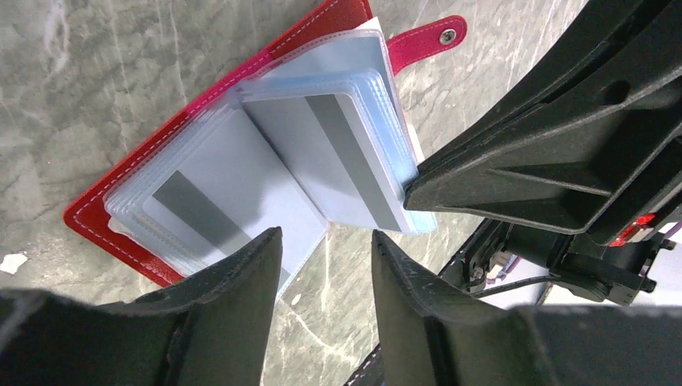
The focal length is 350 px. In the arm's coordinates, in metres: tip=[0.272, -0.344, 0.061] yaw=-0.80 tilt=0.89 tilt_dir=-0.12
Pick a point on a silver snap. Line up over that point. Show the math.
Silver snap: pixel (448, 34)
Spot straight below the gripper: (282, 213)
Gap right in the picture ≈ 0.123 m
Gap up in the picture ≈ 0.087 m
Picture right, in the arm's axes = (cos(yaw), sin(yaw)) = (cos(-0.80), sin(-0.80)) = (0.697, -0.717)
Picture up, in the arm's axes = (-sin(yaw), cos(yaw)) = (0.717, 0.697)
Move = gap right · picture right + gap up · picture up = 0.123 · (0.697, -0.717) + 0.087 · (0.717, 0.697) = (0.148, -0.028) m
Target = tip + move = (0.272, -0.344) + (0.148, -0.028) = (0.420, -0.372) m
Length of the move = √(0.148² + (-0.028)²) = 0.151 m
Lined up before the move (within 0.02 m)? 0.151 ≥ 0.02, so no
